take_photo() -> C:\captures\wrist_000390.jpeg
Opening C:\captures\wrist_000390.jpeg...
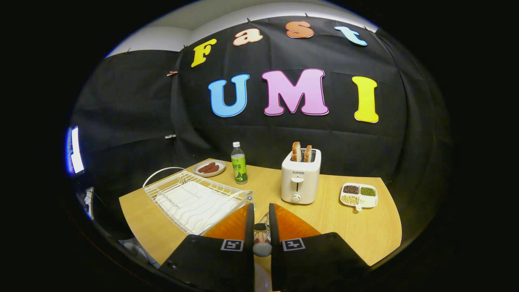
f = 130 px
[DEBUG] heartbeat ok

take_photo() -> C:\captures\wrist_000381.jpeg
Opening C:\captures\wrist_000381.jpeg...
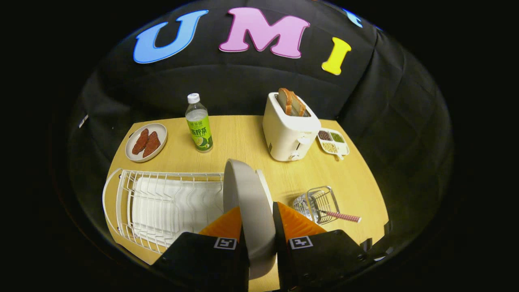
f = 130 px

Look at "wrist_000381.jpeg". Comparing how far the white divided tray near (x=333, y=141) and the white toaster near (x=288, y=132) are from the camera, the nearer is the white toaster.
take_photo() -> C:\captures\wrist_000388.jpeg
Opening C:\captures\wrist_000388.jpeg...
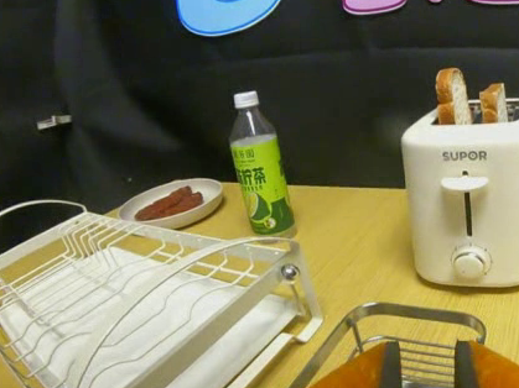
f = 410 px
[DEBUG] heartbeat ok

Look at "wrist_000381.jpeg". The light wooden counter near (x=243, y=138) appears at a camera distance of 46.6 centimetres.
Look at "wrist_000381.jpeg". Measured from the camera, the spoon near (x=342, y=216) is 18.6 centimetres away.
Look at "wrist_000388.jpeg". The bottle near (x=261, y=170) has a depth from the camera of 48.6 centimetres.
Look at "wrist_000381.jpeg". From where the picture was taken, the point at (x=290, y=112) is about 34.3 centimetres away.
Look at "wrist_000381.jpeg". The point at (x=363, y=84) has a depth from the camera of 59.5 centimetres.
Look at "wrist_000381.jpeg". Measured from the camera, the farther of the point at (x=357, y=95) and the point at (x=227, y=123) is the point at (x=357, y=95).
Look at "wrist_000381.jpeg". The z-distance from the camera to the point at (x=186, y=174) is 25.8 centimetres.
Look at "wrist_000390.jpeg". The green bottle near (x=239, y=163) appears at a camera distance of 53.6 centimetres.
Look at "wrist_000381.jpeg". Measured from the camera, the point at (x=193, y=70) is 35.6 centimetres away.
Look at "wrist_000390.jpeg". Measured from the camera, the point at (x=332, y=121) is 59.5 centimetres away.
